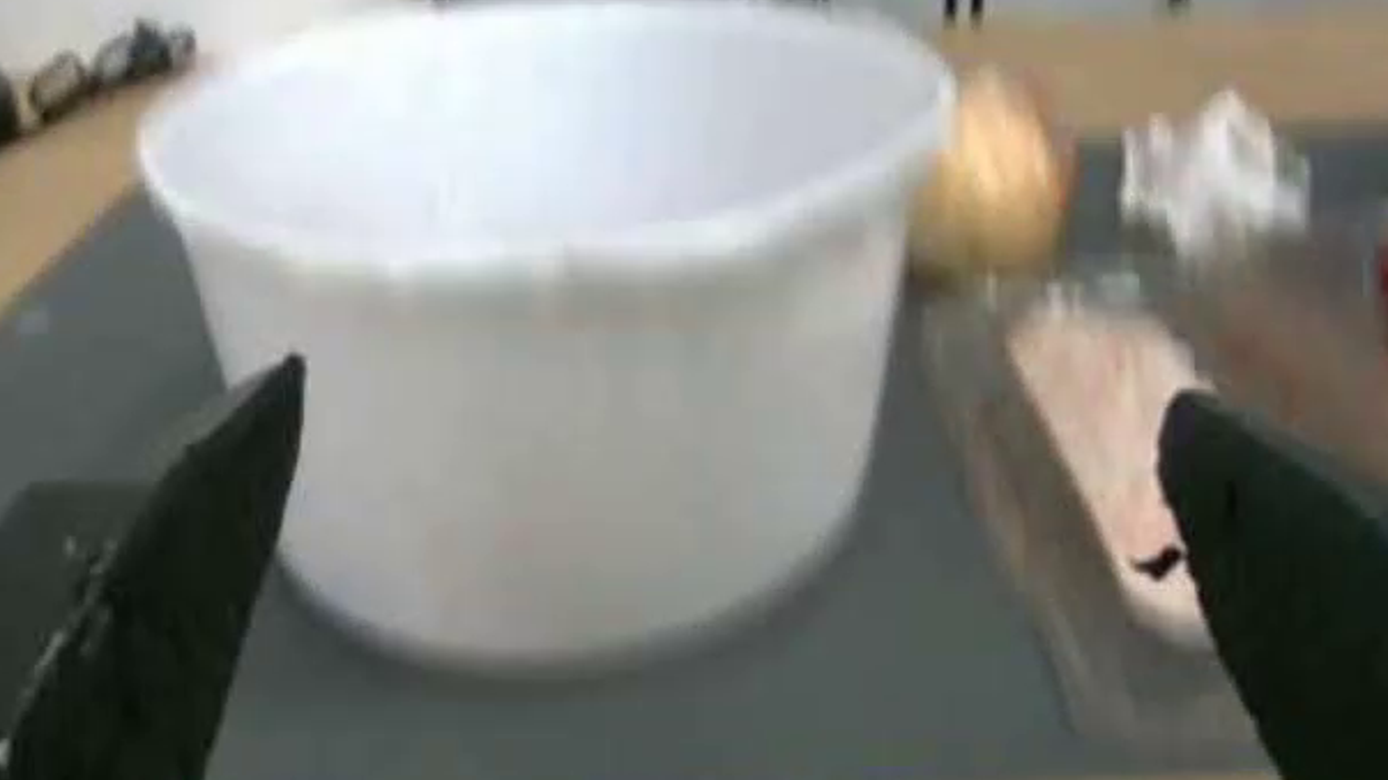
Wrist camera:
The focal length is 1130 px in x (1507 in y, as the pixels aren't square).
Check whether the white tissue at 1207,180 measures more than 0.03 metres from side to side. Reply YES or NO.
YES

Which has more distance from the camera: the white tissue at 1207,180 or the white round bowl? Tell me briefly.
That's the white tissue.

